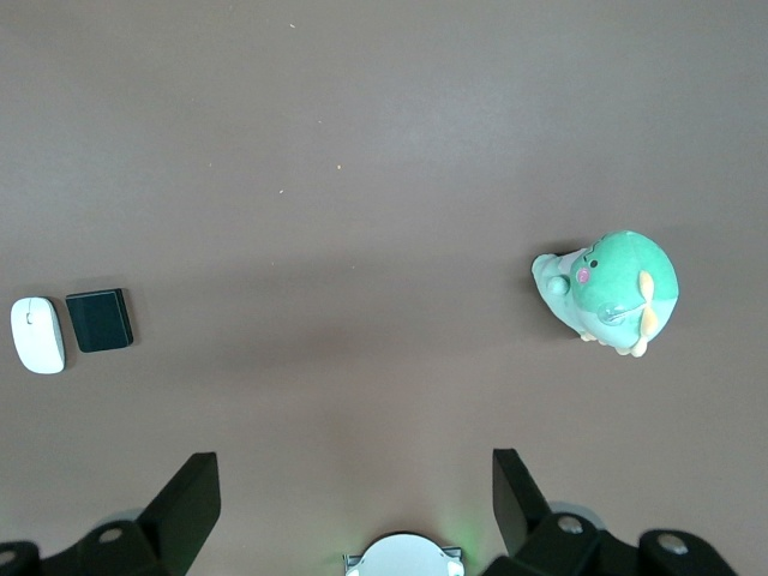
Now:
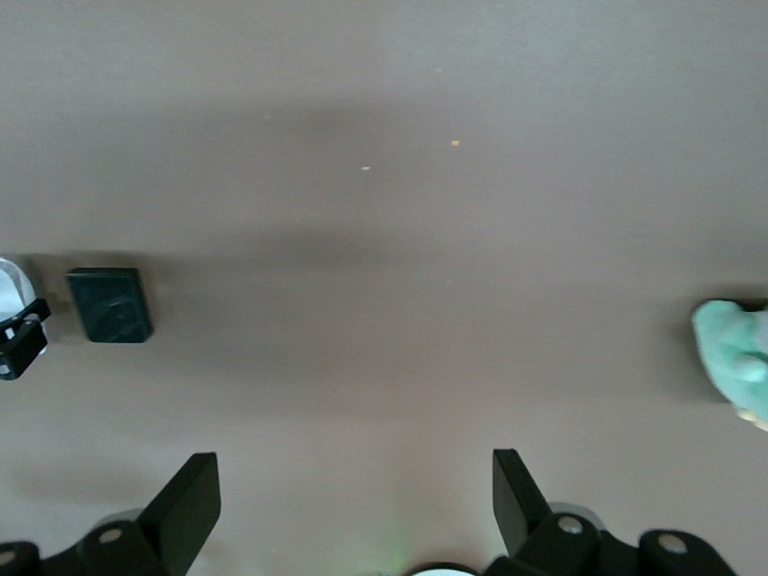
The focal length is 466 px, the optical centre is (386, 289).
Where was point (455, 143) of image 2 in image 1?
[339, 167]
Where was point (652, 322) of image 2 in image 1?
[505, 279]
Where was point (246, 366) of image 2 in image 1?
[208, 361]
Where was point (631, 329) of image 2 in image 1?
[492, 286]
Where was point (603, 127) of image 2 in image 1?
[433, 145]
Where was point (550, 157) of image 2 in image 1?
[403, 169]
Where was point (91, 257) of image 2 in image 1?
[85, 284]
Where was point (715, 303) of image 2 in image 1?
[541, 256]
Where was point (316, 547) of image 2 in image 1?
[282, 535]
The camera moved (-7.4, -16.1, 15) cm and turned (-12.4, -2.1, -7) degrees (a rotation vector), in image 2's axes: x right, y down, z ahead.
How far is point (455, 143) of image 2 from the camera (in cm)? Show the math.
Match in image 1: (339, 167)
Lens distortion: small
With the camera's turn undone = (339, 167) rotated by (12.4, 2.1, 7) degrees = (376, 47)
Disparity in y = 47 - 143 = -96 px
Pixels from centre = 47 - 289 = -242 px
Depth = (focal length * move down - pixels from centre * move ahead) / disparity = (466 * (-16.1) - (-242) * 15) / (-96) = (-7502.6 - (-3630)) / (-96) = -3872.6 / (-96) = 40.3 cm
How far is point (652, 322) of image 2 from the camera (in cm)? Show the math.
Match in image 1: (505, 279)
Lens distortion: small
With the camera's turn undone = (505, 279) rotated by (12.4, 2.1, 7) degrees = (533, 192)
Disparity in y = 192 - 322 = -130 px
Pixels from centre = 192 - 289 = -97 px
Depth = (focal length * move down - pixels from centre * move ahead) / disparity = (466 * (-16.1) - (-97) * 15) / (-130) = (-7502.6 - (-1455)) / (-130) = -6047.6 / (-130) = 46.5 cm
